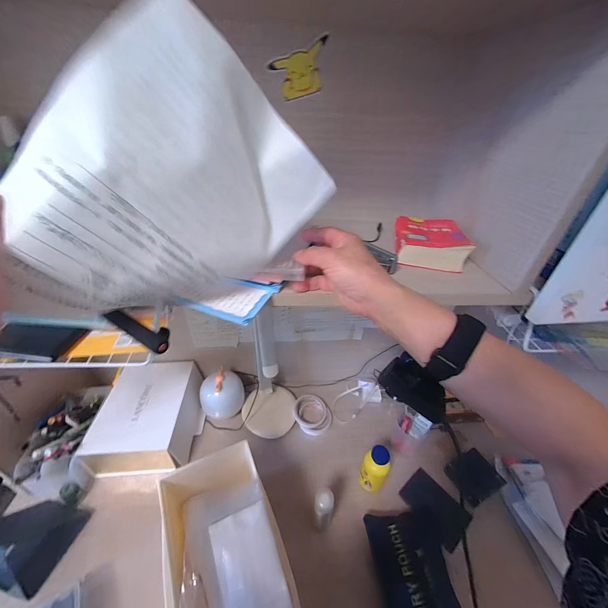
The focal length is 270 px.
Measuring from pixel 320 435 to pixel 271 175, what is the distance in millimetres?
632

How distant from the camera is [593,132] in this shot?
268mm

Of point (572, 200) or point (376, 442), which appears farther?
point (376, 442)

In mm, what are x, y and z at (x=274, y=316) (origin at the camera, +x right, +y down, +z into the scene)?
(-76, 33, 695)

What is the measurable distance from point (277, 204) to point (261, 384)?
55.5 cm

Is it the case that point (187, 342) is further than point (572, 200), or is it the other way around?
point (187, 342)

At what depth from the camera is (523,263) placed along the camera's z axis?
1.131 feet

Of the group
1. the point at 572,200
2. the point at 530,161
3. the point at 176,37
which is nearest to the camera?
the point at 176,37

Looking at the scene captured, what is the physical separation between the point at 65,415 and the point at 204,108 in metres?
0.710

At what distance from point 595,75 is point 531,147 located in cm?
7.7

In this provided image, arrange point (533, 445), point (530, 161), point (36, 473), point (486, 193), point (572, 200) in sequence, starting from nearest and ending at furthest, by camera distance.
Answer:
1. point (533, 445)
2. point (572, 200)
3. point (530, 161)
4. point (486, 193)
5. point (36, 473)

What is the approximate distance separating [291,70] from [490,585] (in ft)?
3.467

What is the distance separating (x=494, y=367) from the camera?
0.771ft

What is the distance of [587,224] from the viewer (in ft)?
0.912

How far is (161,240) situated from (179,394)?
556 millimetres

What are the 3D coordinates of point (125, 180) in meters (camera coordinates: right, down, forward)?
(-0.131, -0.090, 0.198)

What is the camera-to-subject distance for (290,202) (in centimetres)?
27.9

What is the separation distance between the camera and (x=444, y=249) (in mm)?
382

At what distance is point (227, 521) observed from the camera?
1.269 ft

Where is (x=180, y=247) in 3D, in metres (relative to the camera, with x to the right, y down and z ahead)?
(-0.108, -0.050, 0.237)

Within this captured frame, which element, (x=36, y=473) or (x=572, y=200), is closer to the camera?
(x=572, y=200)

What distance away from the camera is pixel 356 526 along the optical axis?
57.8cm

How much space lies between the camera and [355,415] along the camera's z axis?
2.464 feet
